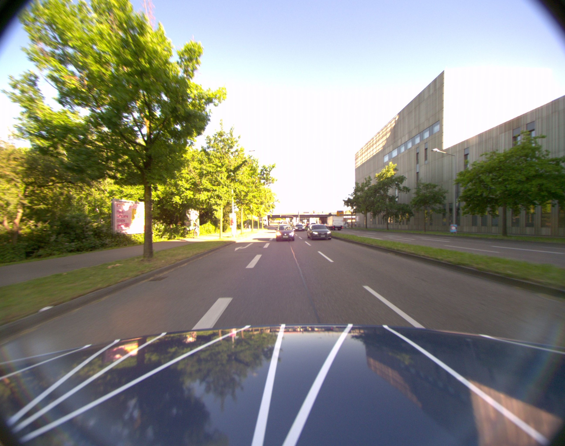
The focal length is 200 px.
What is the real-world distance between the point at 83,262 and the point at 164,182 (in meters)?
4.99

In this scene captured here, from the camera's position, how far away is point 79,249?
12.6 m

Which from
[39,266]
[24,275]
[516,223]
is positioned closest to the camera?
[24,275]

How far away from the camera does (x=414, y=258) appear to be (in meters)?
7.60

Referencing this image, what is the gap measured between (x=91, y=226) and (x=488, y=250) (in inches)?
970

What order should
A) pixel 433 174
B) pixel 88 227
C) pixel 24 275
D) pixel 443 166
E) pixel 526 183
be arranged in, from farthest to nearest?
1. pixel 433 174
2. pixel 443 166
3. pixel 526 183
4. pixel 88 227
5. pixel 24 275

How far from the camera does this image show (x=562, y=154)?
19.3 meters

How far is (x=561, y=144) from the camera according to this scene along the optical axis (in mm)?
19338

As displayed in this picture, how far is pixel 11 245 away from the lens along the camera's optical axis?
973 centimetres

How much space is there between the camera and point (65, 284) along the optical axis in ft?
18.6

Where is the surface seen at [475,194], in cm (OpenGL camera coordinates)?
(1848, 293, -1909)

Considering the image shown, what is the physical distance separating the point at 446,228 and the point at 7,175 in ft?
151

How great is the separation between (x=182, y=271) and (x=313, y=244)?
9622 mm

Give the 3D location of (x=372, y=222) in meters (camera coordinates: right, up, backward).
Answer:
(26.82, 0.70, -59.90)

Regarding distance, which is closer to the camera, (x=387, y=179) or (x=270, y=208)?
(x=387, y=179)

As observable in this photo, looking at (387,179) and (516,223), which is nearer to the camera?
(516,223)

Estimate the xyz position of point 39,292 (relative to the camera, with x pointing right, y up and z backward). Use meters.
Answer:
(-6.12, -1.69, -4.98)

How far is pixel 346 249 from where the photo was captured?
38.8 ft

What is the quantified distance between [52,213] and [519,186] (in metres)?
37.2

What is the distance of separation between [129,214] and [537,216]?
40.4 metres

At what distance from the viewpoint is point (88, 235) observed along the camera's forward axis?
13048 mm

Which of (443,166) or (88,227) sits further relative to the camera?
(443,166)

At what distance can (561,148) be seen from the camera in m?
19.3
